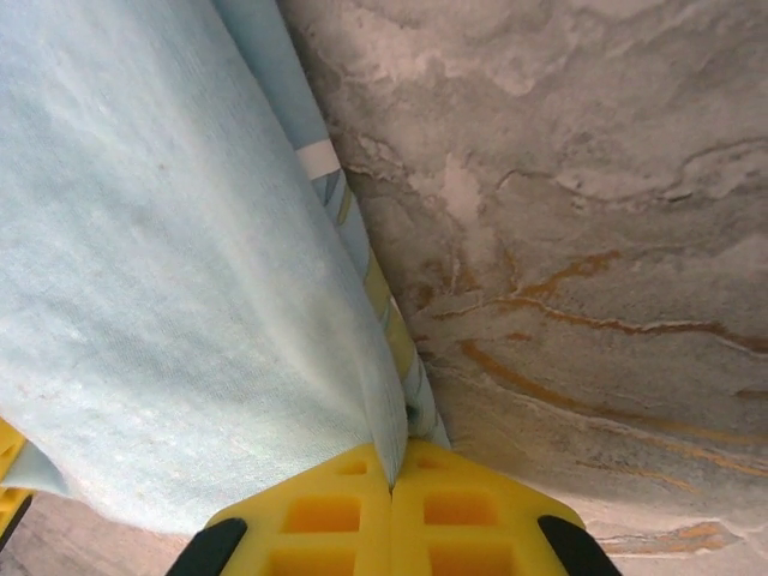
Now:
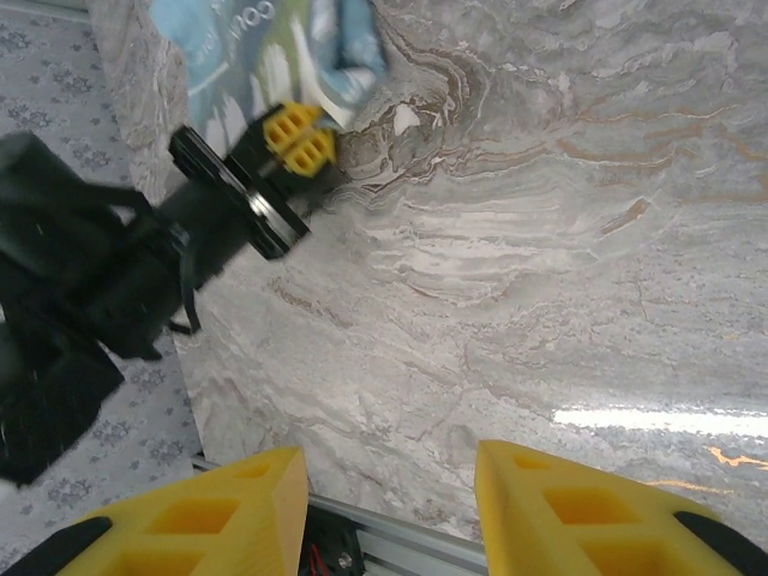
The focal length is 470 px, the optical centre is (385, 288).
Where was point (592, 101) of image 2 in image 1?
[562, 266]
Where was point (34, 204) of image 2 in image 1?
moved
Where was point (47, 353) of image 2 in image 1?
moved
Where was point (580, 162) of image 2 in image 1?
[532, 407]
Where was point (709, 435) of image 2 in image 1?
out of view
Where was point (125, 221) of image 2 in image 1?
moved
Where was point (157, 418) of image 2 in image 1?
out of view
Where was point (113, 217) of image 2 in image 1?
out of view
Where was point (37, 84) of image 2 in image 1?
out of view
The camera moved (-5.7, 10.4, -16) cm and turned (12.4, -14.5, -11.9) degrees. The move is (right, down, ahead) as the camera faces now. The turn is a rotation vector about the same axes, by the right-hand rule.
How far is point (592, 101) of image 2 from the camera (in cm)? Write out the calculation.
Match in image 1: (562, 266)
Lens distortion: small
Corrected for the turn = (562, 266) rotated by (-12.4, 14.5, 11.9) degrees = (711, 430)
Disparity in y = 430 − 101 = 329 px
Pixels from centre = 430 − 288 = 142 px
Depth = (focal length × move down − pixels from centre × move ahead) / disparity = (470 × 10.4 − 142 × (-16)) / 329 = (4888 − (-2272)) / 329 = 7160 / 329 = 21.8 cm
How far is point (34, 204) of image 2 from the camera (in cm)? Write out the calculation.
Match in image 1: it moved, so can't triangulate
Depth by eye ≈ 21.2 cm
